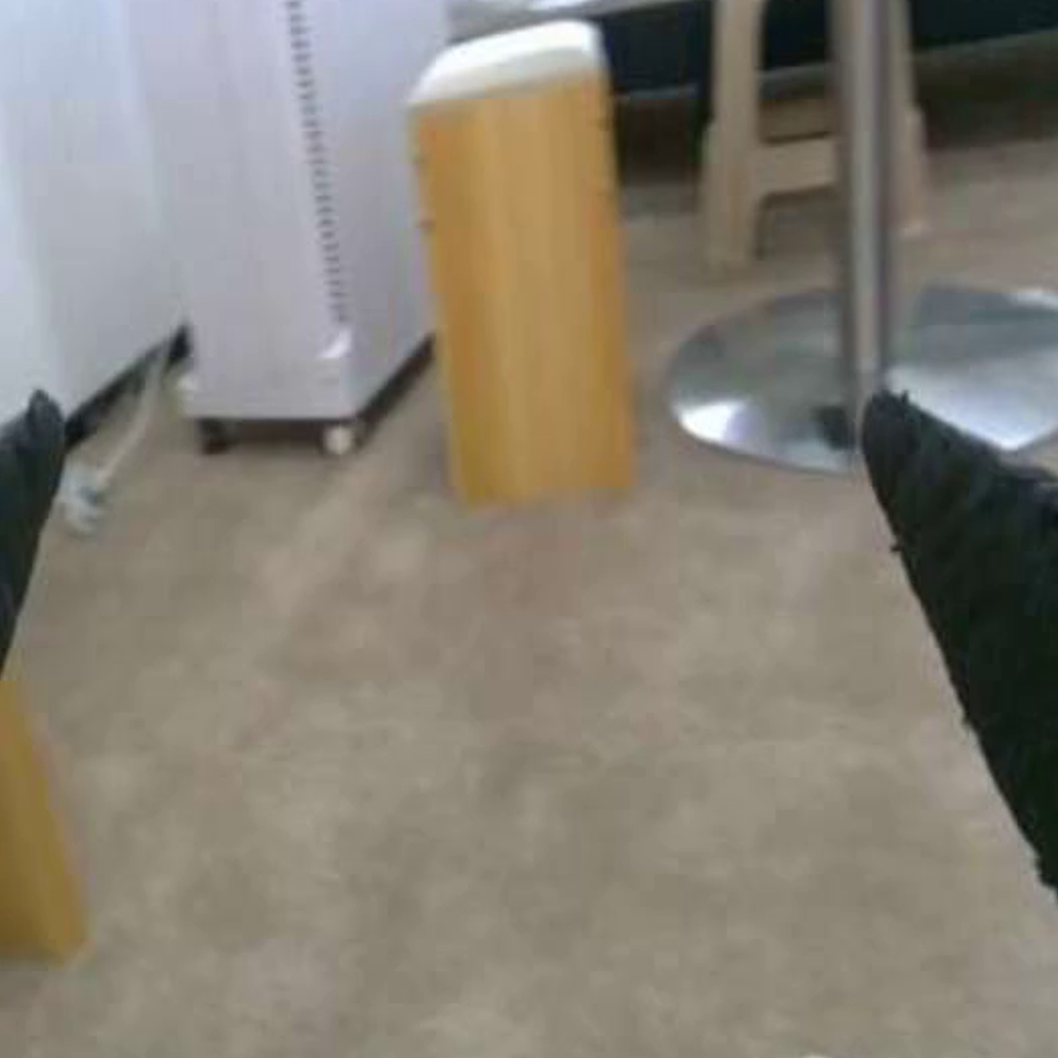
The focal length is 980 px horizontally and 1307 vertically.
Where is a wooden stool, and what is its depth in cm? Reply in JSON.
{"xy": [511, 108], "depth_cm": 110.8}
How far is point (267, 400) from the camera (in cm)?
147.3
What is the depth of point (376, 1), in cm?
146.4
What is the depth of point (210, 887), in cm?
82.1
